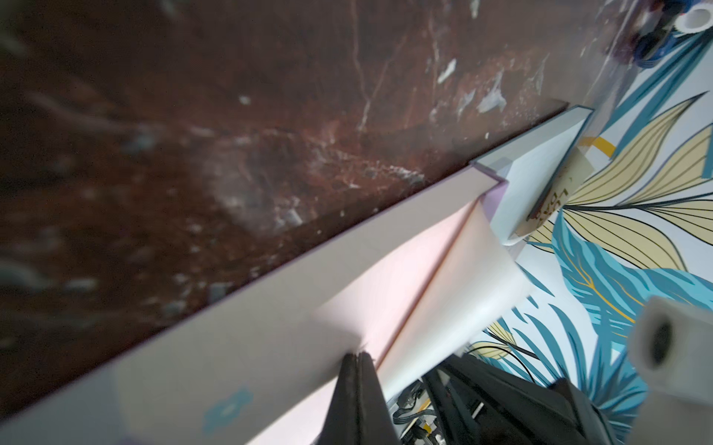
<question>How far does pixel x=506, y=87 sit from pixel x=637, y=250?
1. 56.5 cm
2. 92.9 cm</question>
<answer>1</answer>
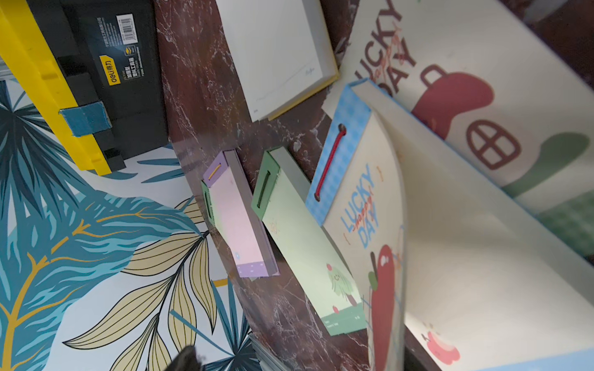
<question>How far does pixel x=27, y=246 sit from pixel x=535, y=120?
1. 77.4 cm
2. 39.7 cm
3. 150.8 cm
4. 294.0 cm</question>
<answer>1</answer>
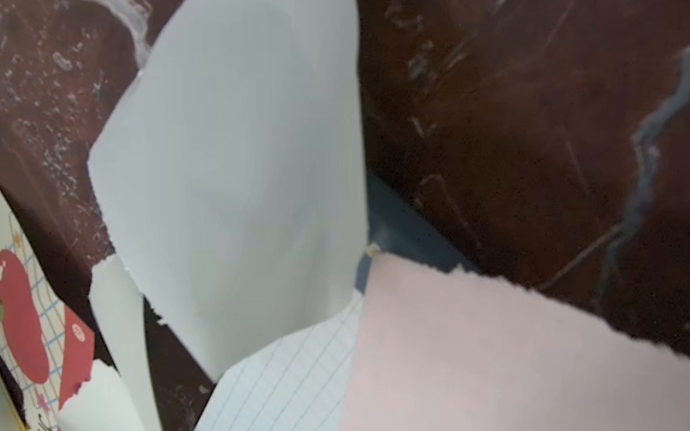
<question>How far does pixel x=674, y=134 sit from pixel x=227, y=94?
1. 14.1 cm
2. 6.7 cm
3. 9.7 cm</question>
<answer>3</answer>
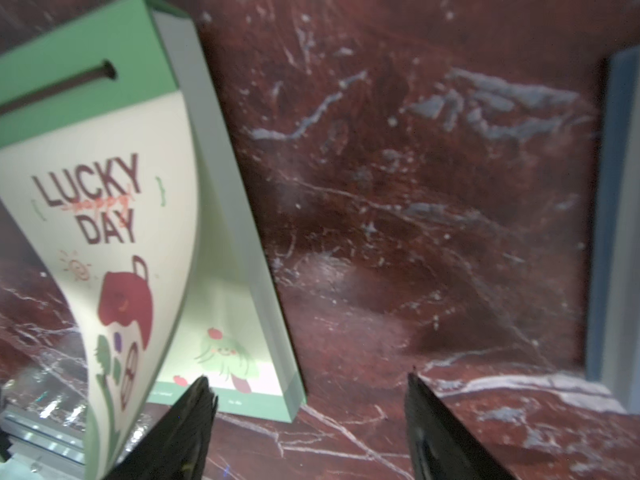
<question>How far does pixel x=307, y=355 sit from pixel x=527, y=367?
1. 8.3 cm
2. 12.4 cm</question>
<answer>1</answer>
